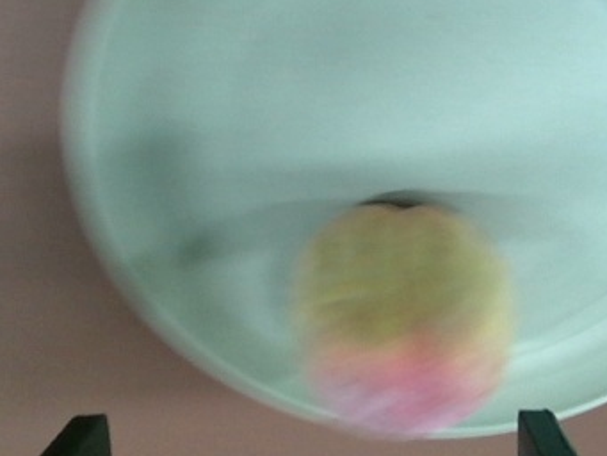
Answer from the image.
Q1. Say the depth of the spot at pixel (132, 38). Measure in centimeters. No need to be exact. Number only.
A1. 22

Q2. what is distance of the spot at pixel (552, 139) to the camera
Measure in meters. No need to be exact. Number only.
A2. 0.22

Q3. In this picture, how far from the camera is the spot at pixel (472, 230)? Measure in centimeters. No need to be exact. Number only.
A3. 25

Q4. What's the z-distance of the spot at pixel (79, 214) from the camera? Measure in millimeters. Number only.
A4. 279

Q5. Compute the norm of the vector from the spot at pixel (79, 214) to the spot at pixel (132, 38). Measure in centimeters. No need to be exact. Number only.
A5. 9

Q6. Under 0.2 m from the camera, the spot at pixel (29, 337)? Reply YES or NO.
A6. NO.

